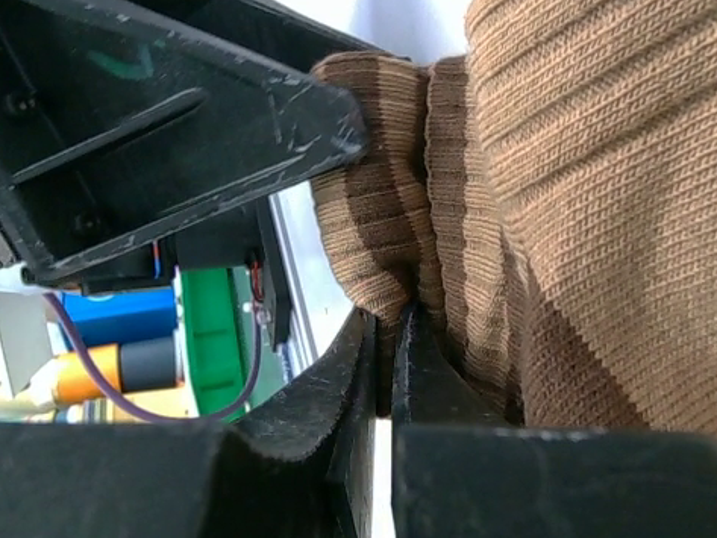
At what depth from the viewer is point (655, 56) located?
64 mm

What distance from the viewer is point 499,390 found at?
0.12m

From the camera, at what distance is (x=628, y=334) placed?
0.246 ft

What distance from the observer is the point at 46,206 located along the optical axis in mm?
144

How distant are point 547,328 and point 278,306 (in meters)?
0.33

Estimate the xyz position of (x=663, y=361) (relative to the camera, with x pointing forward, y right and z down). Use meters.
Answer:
(0.072, 0.038, 0.012)

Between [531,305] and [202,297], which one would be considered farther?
[202,297]

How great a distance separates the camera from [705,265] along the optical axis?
0.07m

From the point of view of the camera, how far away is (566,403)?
0.08 metres

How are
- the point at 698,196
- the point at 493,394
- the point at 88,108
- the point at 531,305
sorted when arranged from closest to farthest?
the point at 698,196 < the point at 531,305 < the point at 493,394 < the point at 88,108

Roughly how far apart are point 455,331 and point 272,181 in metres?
0.05

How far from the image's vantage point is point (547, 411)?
8.5 cm

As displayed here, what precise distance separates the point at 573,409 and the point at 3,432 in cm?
6.9

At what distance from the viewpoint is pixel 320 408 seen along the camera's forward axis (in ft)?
0.28

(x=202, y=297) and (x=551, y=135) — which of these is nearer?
(x=551, y=135)

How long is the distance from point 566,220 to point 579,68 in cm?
1.9

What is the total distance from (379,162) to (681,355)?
0.08m

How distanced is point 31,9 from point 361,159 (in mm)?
80

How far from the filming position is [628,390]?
3.03 inches

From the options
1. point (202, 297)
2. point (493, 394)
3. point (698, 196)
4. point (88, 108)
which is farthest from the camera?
point (202, 297)

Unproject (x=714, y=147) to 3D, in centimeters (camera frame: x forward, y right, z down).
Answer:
(6.1, 3.9, -1.3)

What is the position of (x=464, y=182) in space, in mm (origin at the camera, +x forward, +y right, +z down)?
(122, 22, -18)

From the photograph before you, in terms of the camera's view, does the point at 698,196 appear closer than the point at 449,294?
Yes
